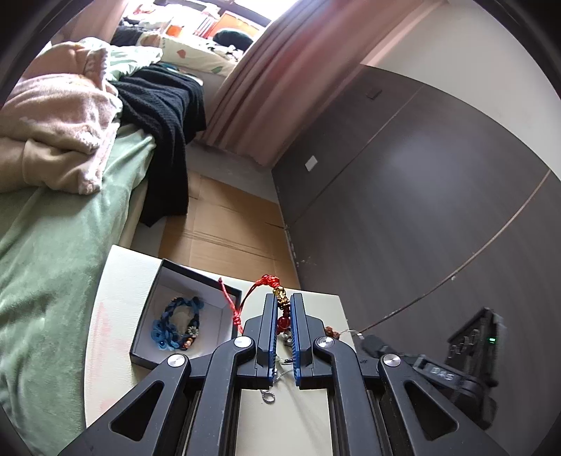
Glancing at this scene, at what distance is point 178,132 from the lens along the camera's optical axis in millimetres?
534

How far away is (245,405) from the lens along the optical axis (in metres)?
0.21

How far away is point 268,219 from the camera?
1284 millimetres

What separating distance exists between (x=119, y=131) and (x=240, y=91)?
1.02m

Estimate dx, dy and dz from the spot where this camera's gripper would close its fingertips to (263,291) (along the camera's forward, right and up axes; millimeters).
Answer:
(218, -31, -44)

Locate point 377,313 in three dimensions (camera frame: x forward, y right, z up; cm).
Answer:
(70.0, 34.2, -25.3)

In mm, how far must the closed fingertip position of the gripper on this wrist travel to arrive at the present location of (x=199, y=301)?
169

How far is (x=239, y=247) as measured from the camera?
1004 millimetres

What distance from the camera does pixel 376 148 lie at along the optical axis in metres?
0.88

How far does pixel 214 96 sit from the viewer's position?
108.0 centimetres

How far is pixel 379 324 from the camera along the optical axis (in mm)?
679

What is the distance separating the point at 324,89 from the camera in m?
1.17

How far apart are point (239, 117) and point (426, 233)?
50.10 inches

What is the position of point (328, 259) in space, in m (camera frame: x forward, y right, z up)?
(0.974, 0.211, -0.071)

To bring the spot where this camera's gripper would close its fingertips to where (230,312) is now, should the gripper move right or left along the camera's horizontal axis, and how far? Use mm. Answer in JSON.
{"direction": "left", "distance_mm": 66}

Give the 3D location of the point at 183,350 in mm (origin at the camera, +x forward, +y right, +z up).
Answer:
(205, -112, -121)

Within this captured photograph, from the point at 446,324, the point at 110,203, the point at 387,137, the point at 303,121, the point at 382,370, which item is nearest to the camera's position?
the point at 382,370

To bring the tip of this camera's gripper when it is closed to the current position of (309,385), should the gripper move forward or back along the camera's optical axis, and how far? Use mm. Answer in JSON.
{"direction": "back", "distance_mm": 65}

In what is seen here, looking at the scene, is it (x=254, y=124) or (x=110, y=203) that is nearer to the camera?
(x=110, y=203)

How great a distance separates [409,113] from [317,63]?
72.3 cm

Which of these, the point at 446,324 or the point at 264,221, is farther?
the point at 264,221

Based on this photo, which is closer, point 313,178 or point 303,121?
point 313,178

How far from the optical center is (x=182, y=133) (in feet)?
1.85

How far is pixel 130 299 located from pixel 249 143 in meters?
1.46

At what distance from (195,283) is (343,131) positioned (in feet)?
3.94

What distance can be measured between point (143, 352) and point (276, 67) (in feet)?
4.88

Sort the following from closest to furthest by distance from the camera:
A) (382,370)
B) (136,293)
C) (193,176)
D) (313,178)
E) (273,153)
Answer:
(382,370) → (136,293) → (193,176) → (313,178) → (273,153)
